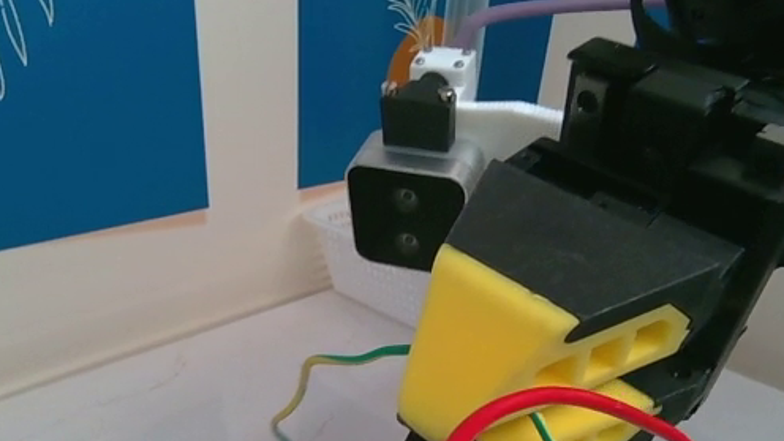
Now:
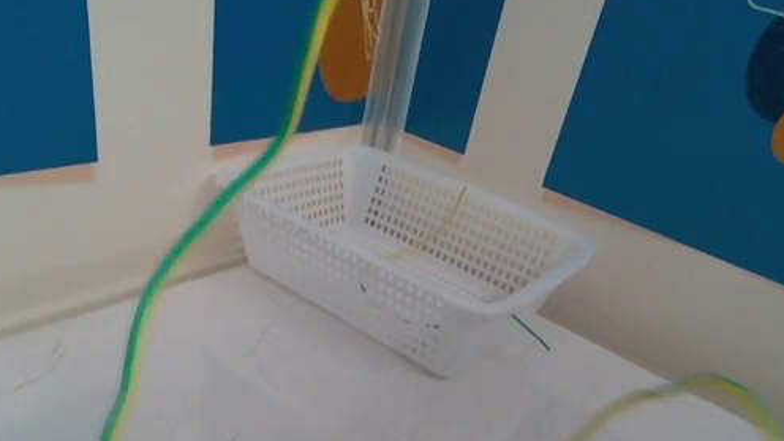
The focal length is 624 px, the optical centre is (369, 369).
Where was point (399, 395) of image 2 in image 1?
hidden
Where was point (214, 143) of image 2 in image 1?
[300, 186]
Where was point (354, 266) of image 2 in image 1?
[423, 277]
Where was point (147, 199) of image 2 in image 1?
[248, 237]
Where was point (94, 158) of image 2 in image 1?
[206, 205]
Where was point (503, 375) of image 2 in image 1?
hidden
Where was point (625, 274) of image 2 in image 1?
hidden
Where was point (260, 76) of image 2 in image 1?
[336, 129]
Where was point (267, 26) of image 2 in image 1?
[341, 86]
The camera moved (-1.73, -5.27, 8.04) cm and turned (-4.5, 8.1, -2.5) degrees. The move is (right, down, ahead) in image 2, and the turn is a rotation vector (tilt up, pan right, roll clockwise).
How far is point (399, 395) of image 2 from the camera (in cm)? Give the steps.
Match in image 1: hidden, so can't triangulate
Depth by eye: about 56.0 cm
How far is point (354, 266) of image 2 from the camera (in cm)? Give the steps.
Match in image 1: (423, 277)
Lens distortion: small
With the camera's turn undone = (423, 277) rotated by (4.5, -8.1, 2.5) degrees = (340, 227)
Parallax in y = 227 - 266 = -39 px
Pixels from centre = 227 - 369 = -142 px
Depth = (focal length * move down - pixels from centre * move ahead) / parallax = (624 * (-5.27) - (-142) * 8.04) / (-39) = (-3288.48 - (-1141.68)) / (-39) = -2146.8 / (-39) = 55.0 cm
